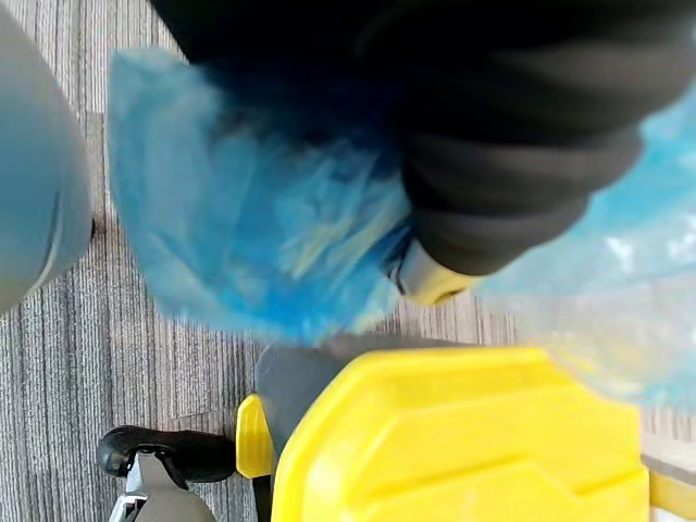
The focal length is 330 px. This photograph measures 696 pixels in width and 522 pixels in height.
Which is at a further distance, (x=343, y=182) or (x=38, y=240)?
(x=38, y=240)

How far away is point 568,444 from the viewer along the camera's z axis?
0.753ft

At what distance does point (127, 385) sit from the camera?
50.5cm

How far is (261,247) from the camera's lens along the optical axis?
0.096 m

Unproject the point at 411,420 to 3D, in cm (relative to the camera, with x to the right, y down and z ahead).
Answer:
(2.8, 7.9, 17.5)

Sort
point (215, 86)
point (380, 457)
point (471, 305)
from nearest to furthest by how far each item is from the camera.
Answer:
1. point (215, 86)
2. point (380, 457)
3. point (471, 305)

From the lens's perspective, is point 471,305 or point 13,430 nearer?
point 13,430

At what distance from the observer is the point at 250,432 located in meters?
0.512

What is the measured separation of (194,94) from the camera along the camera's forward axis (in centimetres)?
7.5

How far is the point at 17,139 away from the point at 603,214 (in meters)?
0.232

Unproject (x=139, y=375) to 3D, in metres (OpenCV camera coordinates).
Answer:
(-0.339, 0.163, 0.510)

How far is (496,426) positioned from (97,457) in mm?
583

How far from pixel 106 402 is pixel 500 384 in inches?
22.26

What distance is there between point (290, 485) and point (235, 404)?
44.2cm

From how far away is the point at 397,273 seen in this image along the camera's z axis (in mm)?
103

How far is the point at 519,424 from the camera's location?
0.209 m

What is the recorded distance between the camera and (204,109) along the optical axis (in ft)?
0.254
